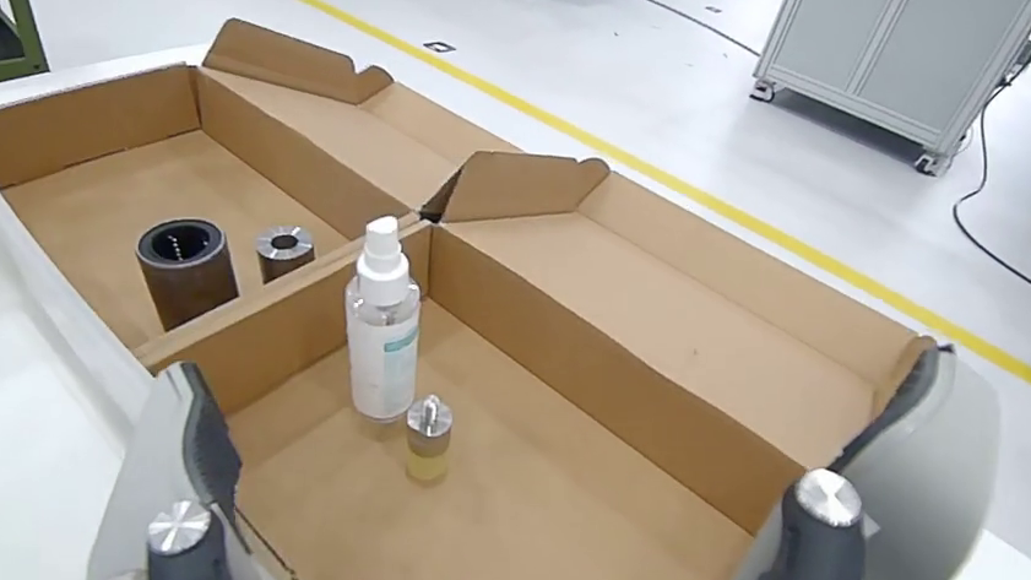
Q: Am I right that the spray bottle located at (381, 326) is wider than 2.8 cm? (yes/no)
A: yes
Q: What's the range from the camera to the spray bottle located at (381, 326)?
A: Close to 31.2 cm.
